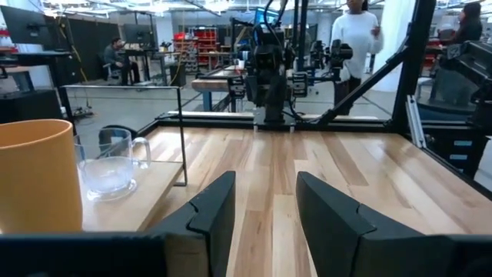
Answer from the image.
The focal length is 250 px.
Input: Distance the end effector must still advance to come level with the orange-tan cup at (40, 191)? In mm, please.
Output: 94
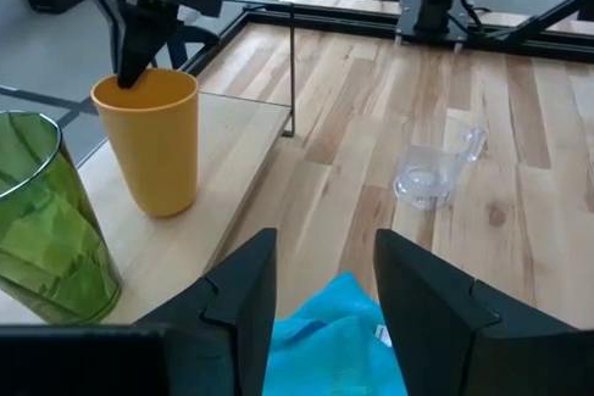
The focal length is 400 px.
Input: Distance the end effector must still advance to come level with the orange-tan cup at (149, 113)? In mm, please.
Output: 206
